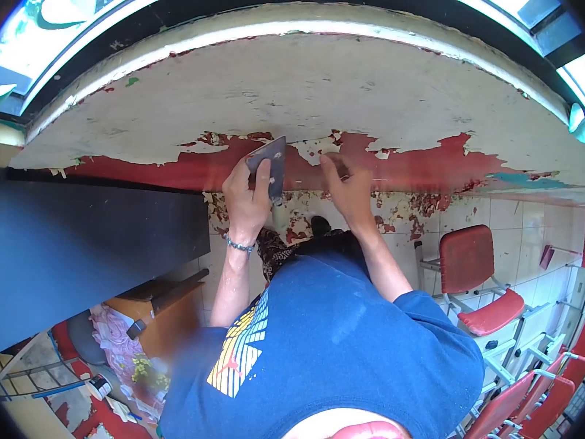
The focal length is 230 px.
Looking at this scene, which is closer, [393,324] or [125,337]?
[393,324]

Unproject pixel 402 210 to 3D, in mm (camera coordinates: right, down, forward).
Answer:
(774, -65, 1453)

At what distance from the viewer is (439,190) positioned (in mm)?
1438

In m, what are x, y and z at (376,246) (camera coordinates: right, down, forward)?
(0.148, 0.048, 0.375)

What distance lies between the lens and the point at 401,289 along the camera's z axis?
384mm

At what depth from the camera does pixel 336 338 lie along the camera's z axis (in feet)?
0.73

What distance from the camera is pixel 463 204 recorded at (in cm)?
141.7

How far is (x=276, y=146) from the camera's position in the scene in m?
0.31

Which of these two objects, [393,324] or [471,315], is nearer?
[393,324]

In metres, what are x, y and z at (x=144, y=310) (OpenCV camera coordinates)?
(-0.687, 0.419, 0.809)

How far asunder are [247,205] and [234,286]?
0.15 metres

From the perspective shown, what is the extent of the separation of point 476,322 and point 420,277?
0.65 meters

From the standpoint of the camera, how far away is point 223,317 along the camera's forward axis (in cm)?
38.4

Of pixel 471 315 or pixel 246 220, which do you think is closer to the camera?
pixel 246 220

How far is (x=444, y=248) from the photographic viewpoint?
102.3cm

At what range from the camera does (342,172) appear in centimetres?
39.3

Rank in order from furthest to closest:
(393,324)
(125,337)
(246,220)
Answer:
(125,337) → (246,220) → (393,324)

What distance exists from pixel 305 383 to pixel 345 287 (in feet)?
0.53

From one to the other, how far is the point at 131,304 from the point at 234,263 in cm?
86.8

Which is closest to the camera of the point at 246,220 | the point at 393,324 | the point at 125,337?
the point at 393,324

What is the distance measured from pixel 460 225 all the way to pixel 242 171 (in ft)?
5.86

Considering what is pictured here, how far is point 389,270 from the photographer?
0.39 m

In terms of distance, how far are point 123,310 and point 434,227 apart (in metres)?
2.03
